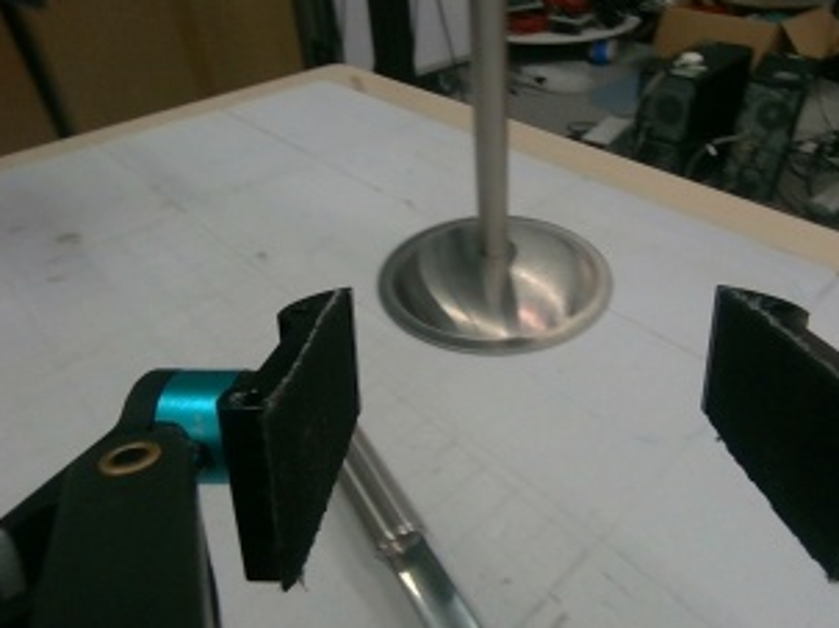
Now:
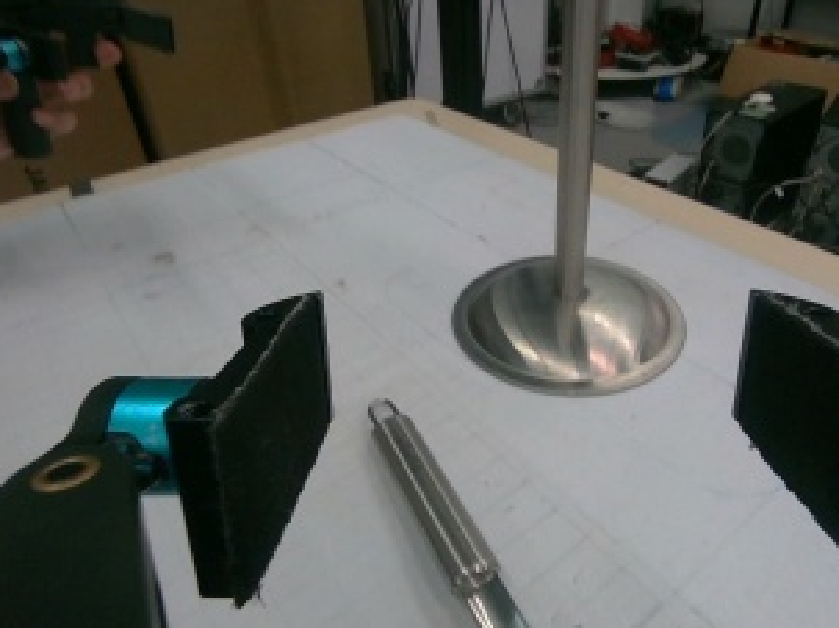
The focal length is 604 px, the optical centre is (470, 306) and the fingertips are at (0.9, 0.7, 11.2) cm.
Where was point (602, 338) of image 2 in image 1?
[531, 296]
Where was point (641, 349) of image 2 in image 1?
[569, 305]
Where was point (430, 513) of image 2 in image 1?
[354, 479]
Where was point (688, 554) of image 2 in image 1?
[614, 501]
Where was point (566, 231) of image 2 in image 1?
[486, 188]
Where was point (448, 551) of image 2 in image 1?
[372, 516]
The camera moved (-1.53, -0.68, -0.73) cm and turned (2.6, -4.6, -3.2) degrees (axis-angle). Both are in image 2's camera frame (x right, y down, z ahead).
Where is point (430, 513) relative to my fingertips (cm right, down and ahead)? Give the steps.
Match in image 1: (354, 479)
Lens distortion: small
Corrected for the turn = (354, 479) rotated by (-2.6, 4.6, 3.2) degrees = (392, 501)
Parallax in x = 392 - 430 = -38 px
Pixels from centre = 392 - 470 = -78 px
Depth = (focal length × move right - pixels from centre × move ahead) / parallax = (604 × (-1.53) - (-78) × (-0.73)) / (-38) = (-924.12 - 56.94) / (-38) = -981.06 / (-38) = 25.8 cm
Right of the camera = (x - centre x) × depth / focal length = (430 - 470) × 25.8 / 604 = -1.7 cm
Down from the camera = (y - centre y) × depth / focal length = (513 - 306) × 25.8 / 604 = 8.8 cm
From the fingertips = (right, down, depth) - fingertips = (-1.7, 8.8, 25.8) - (0.9, 0.7, 11.2) = (-2.6, 8.1, 14.6) cm
Would closing now pinch that exact spot? no
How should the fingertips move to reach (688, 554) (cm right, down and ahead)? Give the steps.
Match in image 1: (614, 501)
Lens distortion: small
Corrected for the turn = (614, 501) rotated by (-2.6, 4.6, 3.2) degrees = (657, 546)
Parallax in x = 657 - 688 = -31 px
Pixels from centre = 657 - 470 = 187 px
Depth = (focal length × move right - pixels from centre × move ahead) / parallax = (604 × (-1.53) - 187 × (-0.73)) / (-31) = (-924.12 - (-136.51)) / (-31) = -787.61 / (-31) = 25.4 cm
Right of the camera ≈ 9.2 cm
Down from the camera ≈ 10.6 cm
From the fingertips = (right, down, depth) - fingertips = (9.2, 10.6, 25.4) - (0.9, 0.7, 11.2) = (8.3, 9.9, 14.2) cm
Would closing now pinch that exact spot? no
